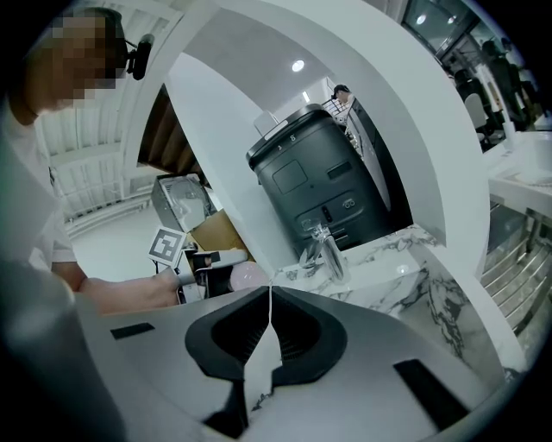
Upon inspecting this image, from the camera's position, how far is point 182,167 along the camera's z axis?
1.927 meters

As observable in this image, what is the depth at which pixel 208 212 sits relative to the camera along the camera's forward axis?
1.560 meters

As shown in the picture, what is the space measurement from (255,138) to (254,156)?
1.027 meters

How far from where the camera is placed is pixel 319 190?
0.595m

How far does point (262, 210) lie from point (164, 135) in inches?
76.66

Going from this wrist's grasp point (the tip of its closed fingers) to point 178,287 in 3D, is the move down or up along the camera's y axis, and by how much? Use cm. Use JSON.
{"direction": "down", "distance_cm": 6.2}

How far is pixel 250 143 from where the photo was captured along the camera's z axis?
1.243 metres

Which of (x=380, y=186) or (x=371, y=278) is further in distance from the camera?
(x=380, y=186)

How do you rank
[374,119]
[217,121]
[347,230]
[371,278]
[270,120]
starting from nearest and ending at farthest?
[371,278] < [374,119] < [347,230] < [217,121] < [270,120]

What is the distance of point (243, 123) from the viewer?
1341mm

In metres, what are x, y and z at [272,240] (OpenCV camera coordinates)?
(-0.012, 0.124, 0.890)

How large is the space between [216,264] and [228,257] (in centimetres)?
2.6

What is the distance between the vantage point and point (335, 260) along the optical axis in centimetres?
28.0

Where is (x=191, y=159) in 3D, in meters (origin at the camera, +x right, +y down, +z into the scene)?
(-1.394, -1.065, 1.865)

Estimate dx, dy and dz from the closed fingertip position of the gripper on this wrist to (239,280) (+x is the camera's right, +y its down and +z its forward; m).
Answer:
(-0.060, 0.059, 0.132)

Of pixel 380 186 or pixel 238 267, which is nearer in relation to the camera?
pixel 238 267

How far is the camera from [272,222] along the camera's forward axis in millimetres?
975

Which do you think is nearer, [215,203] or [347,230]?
[347,230]

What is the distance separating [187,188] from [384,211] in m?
1.922

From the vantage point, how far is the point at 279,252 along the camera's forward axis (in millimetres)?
908

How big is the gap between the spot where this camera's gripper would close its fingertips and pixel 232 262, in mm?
154

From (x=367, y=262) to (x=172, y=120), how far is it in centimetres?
235.7

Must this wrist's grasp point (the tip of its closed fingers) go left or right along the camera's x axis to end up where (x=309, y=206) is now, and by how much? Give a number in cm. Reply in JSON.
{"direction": "right", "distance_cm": 18.5}

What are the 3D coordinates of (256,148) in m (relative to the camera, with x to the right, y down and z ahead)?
(-0.086, -0.371, 0.597)

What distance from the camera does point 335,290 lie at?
0.280m

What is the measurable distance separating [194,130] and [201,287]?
962 mm

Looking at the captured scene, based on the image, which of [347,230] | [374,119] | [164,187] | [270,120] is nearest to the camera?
[374,119]
